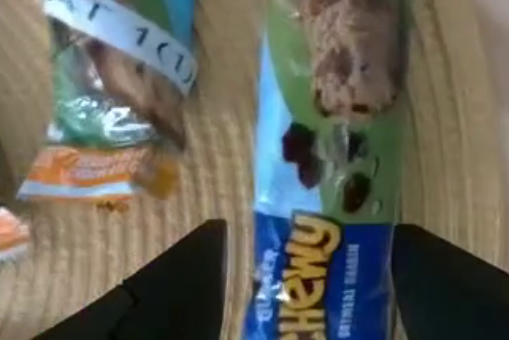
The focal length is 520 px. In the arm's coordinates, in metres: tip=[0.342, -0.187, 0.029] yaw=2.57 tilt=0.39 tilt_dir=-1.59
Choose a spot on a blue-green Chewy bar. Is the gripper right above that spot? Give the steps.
Blue-green Chewy bar: pixel (327, 188)
Going straight down, the gripper lands at: (326, 241)
Offset right in the picture ≈ 0.000 m
Offset up in the picture ≈ 0.012 m
Picture right, in the arm's axes = (cos(yaw), sin(yaw)) = (cos(2.57), sin(2.57)) = (-0.841, 0.541)
Picture up, in the arm's axes = (-sin(yaw), cos(yaw)) = (-0.541, -0.841)
Move = offset right × picture right + offset up × picture up = 0.000 × (-0.841, 0.541) + 0.012 × (-0.541, -0.841) = (-0.006, -0.010) m
Goal = tip + move = (0.342, -0.187) + (-0.006, -0.010) = (0.336, -0.197) m
Distance to move = √((-0.006)² + (-0.010)²) = 0.012 m
Lined up (within 0.02 m)? 0.012 < 0.02, so yes
